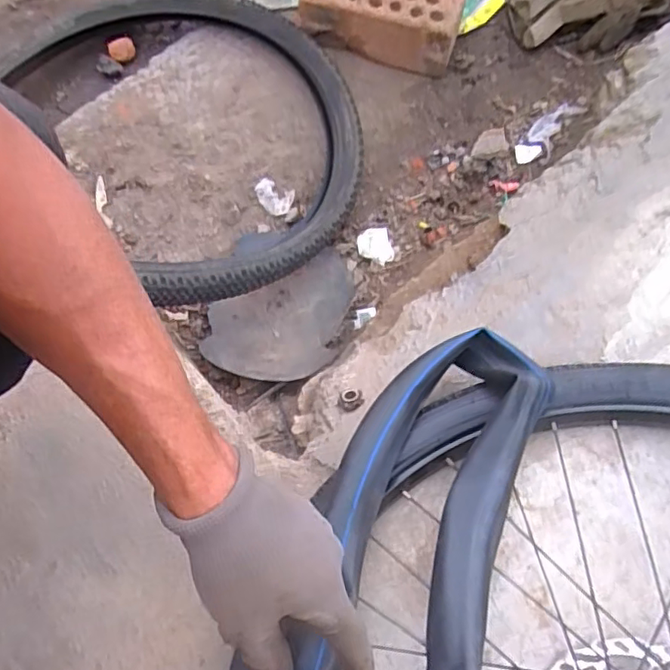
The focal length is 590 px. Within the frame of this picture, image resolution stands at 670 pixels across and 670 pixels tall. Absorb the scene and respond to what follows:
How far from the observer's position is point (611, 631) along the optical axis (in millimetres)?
436

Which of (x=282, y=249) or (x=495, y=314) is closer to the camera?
(x=495, y=314)

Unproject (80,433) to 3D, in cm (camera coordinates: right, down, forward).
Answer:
(-25.8, 10.1, 58.1)

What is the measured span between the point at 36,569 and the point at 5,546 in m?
0.044

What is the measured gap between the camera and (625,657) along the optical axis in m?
0.424

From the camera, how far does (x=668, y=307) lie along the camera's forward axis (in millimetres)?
568

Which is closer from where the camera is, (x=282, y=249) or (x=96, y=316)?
(x=96, y=316)

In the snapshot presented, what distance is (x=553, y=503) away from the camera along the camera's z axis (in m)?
0.495

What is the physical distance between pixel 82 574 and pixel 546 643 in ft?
1.308

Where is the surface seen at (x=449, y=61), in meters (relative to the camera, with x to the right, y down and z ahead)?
(0.171, -0.409, 0.962)

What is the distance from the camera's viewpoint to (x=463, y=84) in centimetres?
96.5

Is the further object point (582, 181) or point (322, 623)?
point (582, 181)

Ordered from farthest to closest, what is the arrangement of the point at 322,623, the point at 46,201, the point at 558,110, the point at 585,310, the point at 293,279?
the point at 558,110, the point at 293,279, the point at 585,310, the point at 322,623, the point at 46,201

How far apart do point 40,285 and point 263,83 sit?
2.510 feet

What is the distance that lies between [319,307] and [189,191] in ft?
0.880

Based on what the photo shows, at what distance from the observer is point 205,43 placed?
976 mm

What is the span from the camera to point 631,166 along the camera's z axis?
67.4 cm

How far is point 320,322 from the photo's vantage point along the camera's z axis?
0.771 meters

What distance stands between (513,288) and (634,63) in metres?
0.360

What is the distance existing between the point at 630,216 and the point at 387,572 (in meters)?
0.431

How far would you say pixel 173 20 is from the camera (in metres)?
0.972

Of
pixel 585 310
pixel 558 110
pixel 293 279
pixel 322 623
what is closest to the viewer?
pixel 322 623

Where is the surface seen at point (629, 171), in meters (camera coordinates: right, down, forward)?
(0.311, -0.170, 0.671)
